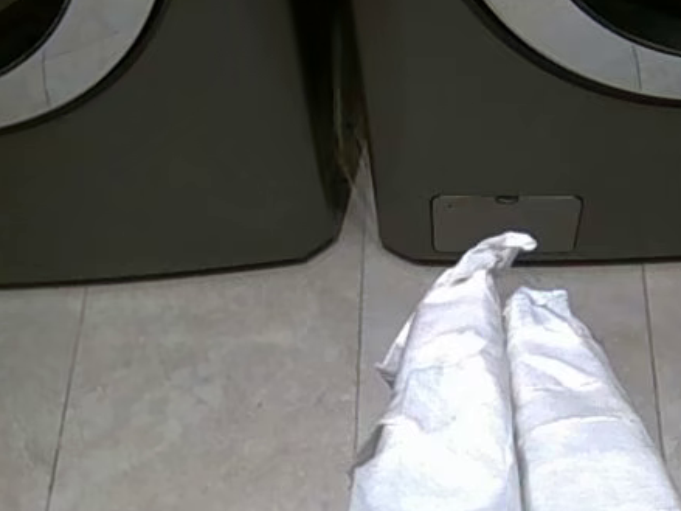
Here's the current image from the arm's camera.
Seen from the camera, the point at x=78, y=393 lies at a depth of forty-eight inches.
Seen from the camera, the point at x=62, y=123 lies at a depth of forty inches.
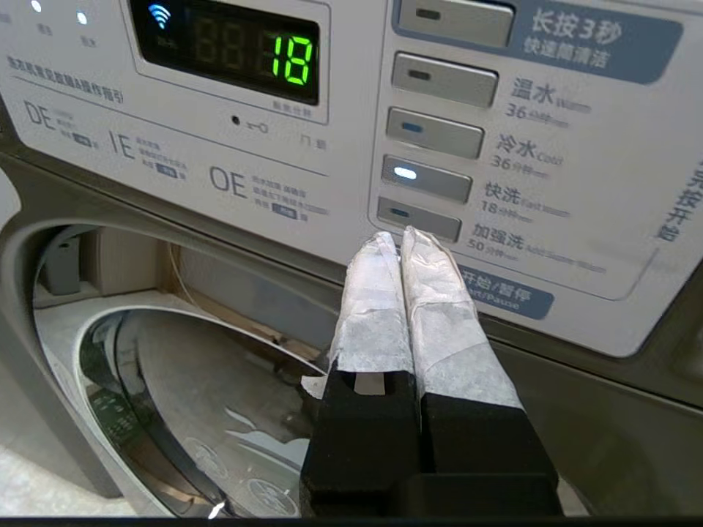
Seen from the camera, the point at x=192, y=228 lies at a depth of nine inches.
Seen from the camera, the point at x=156, y=484 lies at a depth of twenty-two inches.
